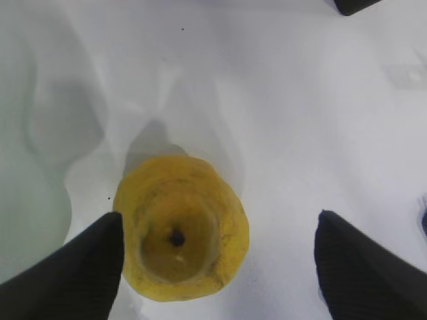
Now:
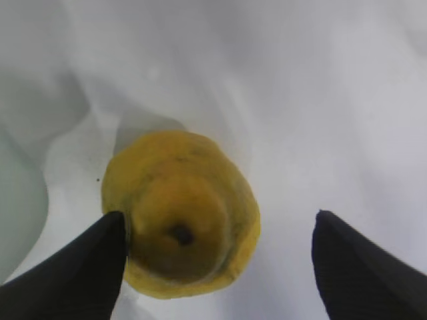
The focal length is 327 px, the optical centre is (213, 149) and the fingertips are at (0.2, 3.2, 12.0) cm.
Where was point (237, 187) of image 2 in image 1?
[228, 203]
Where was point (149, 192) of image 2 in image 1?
[152, 205]
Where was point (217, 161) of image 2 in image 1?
[212, 181]
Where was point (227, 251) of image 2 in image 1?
[215, 257]
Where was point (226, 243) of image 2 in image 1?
[215, 246]
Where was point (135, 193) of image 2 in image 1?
[141, 207]
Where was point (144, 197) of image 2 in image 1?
[148, 210]
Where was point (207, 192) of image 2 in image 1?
[200, 205]
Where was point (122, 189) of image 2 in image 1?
[130, 205]
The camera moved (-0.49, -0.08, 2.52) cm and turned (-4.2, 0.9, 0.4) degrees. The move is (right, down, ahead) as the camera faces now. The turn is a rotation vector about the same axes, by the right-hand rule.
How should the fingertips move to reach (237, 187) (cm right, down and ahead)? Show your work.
Match in image 1: (228, 203)
Lens distortion: small
With the camera's turn undone = (228, 203) rotated by (4.2, -0.9, -0.4) degrees = (223, 179)
Shift in x = 223 - 237 = -14 px
Pixels from centre = 223 - 213 = 10 px
Depth = (focal length * move right - pixels from centre * move ahead) / shift = (327 * (-0.49) - 10 * 2.52) / (-14) = (-160.23 - 25.2) / (-14) = -185.43 / (-14) = 13.2 cm
Right of the camera = (x - centre x) * depth / focal length = (237 - 213) * 13.2 / 327 = 1.0 cm
Down from the camera = (y - centre y) * depth / focal length = (187 - 149) * 13.2 / 327 = 1.5 cm
Offset = (right, down, depth) - fingertips = (1.0, 1.5, 13.2) - (0.2, 3.2, 12.0) = (0.8, -1.7, 1.2) cm
Between the fingers? no
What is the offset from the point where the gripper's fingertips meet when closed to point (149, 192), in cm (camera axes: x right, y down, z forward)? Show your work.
Match in image 1: (152, 205)
Lens distortion: small, but the shift is too small to rely on once the turn is undone
Depth: about 10.6 cm
Right of the camera = (x - centre x) * depth / focal length = (149 - 213) * 10.6 / 327 = -2.1 cm
Down from the camera = (y - centre y) * depth / focal length = (192 - 149) * 10.6 / 327 = 1.4 cm
Offset = (right, down, depth) - fingertips = (-2.1, 1.4, 10.6) - (0.2, 3.2, 12.0) = (-2.3, -1.8, -1.4) cm
Between the fingers? no
